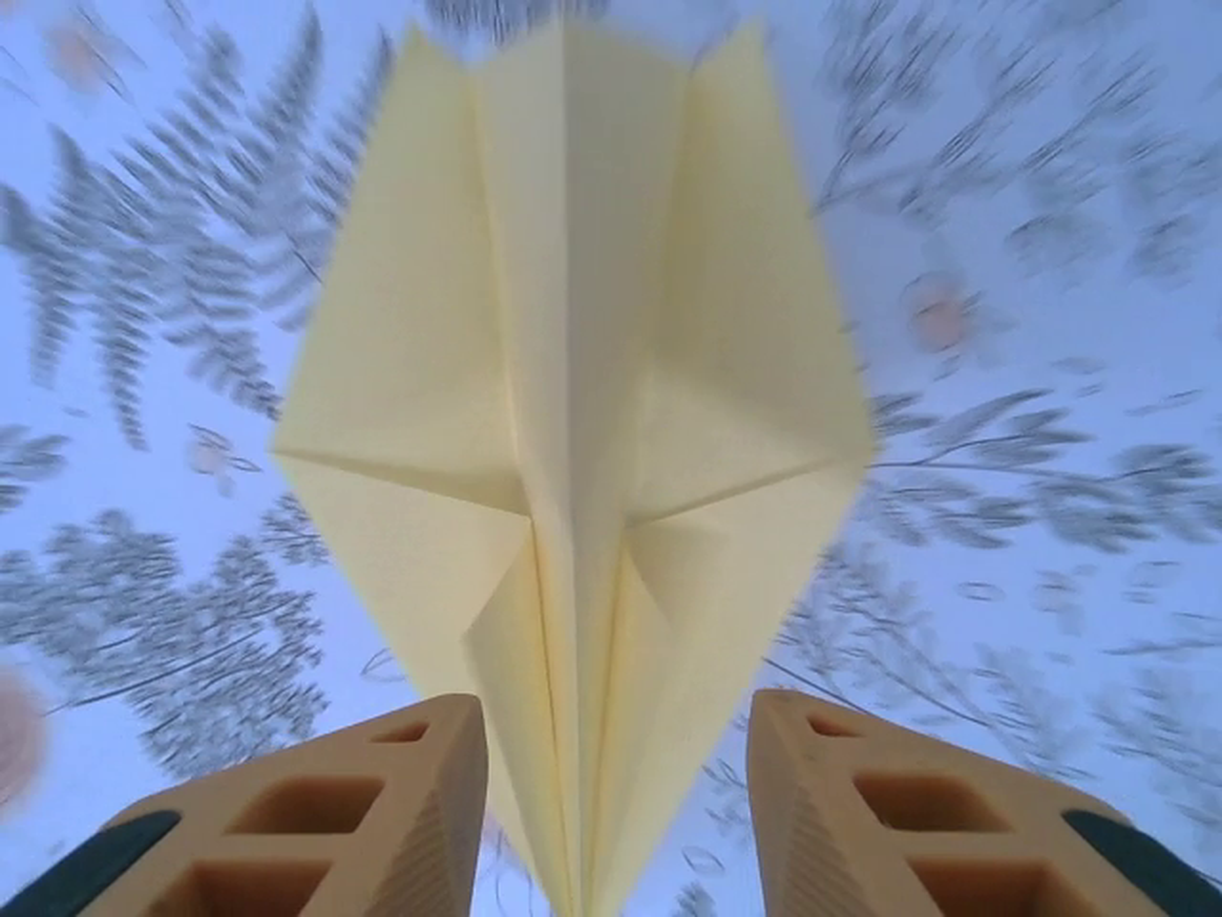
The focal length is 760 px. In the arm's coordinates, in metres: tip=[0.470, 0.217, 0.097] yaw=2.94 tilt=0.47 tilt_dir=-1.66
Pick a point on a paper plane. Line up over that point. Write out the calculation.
Paper plane: at (573, 384)
Spot straight below the gripper: (634, 621)
Gap right in the picture: about -0.012 m
Gap up in the picture: about 0.050 m
Picture right, in the arm's axes = (cos(yaw), sin(yaw)) = (cos(2.94), sin(2.94)) = (-0.980, 0.200)
Picture up, in the arm's axes = (-sin(yaw), cos(yaw)) = (-0.200, -0.980)
Move = gap right * picture right + gap up * picture up = -0.012 * (-0.980, 0.200) + 0.050 * (-0.200, -0.980) = (0.002, -0.051) m
Target = tip + move = (0.470, 0.217) + (0.002, -0.051) = (0.472, 0.166) m
Distance to move = sqrt(0.002^2 + (-0.051)^2) = 0.051 m
Lined up to begin with (within 0.02 m)? 0.051 >= 0.02, so no
